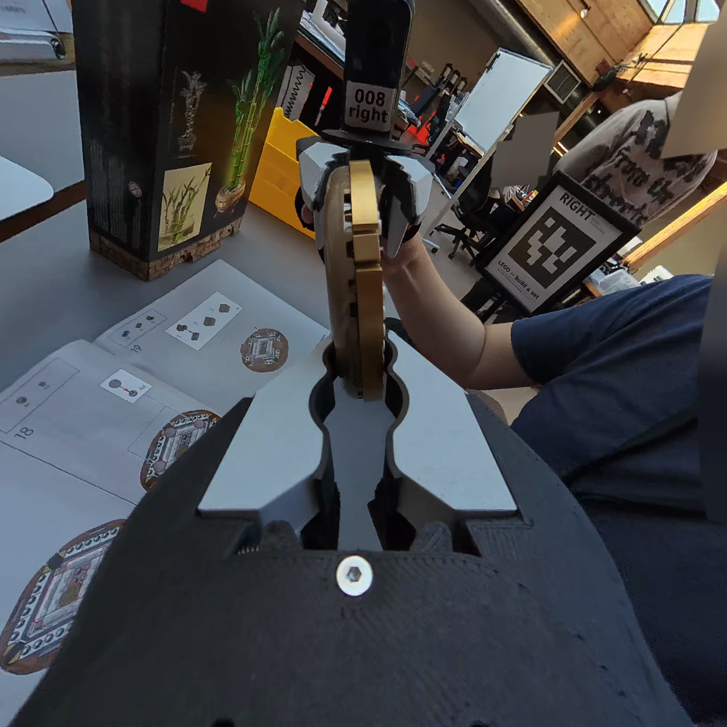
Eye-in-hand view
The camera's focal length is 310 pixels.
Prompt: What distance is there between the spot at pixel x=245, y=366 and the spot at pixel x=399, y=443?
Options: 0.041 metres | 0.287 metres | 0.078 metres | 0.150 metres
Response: 0.287 metres

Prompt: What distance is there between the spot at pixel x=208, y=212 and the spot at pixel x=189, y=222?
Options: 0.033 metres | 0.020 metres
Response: 0.033 metres

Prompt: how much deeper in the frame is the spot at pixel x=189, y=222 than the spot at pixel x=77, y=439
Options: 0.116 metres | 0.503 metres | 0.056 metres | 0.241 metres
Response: 0.116 metres

